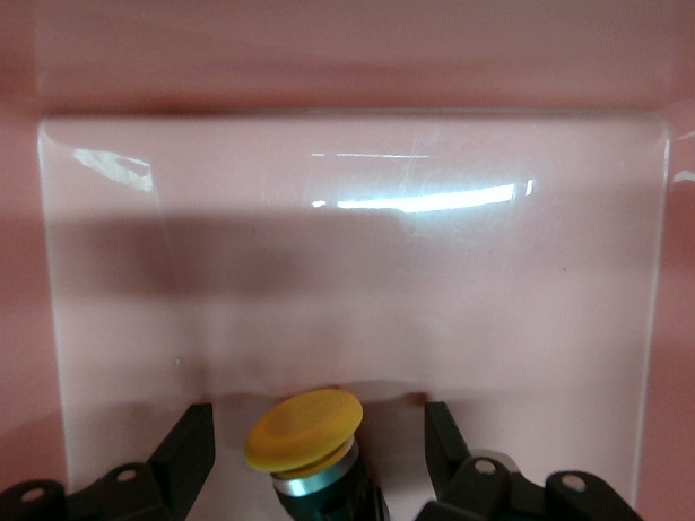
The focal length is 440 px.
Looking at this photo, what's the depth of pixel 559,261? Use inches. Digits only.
6.1
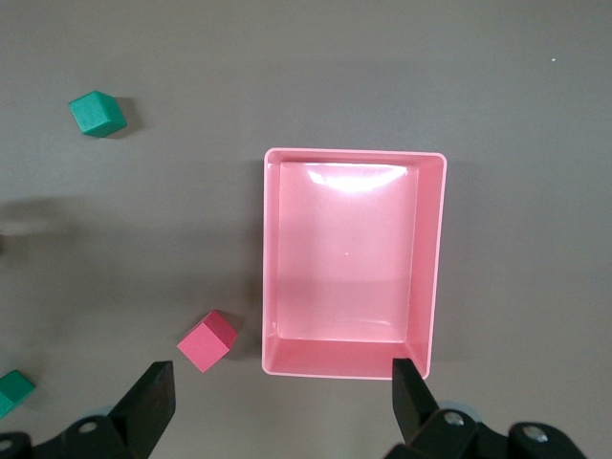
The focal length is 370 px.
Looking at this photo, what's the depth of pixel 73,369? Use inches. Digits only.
25.7
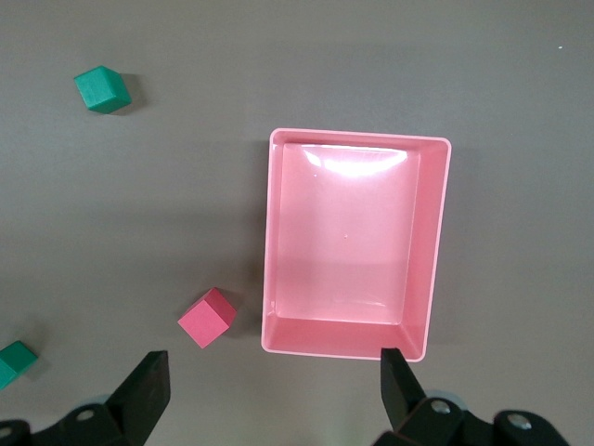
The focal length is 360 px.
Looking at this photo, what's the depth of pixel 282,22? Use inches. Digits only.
21.4
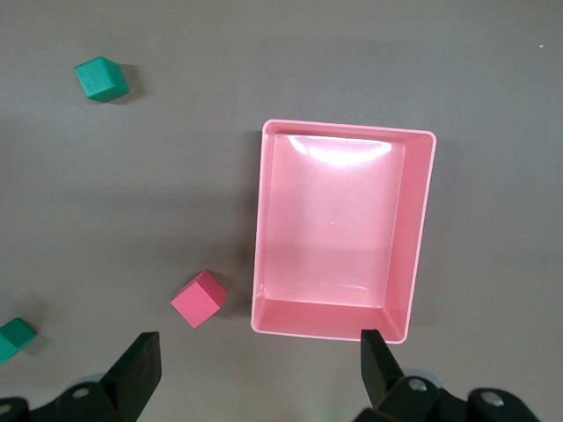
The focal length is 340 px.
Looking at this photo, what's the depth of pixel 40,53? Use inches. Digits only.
22.0
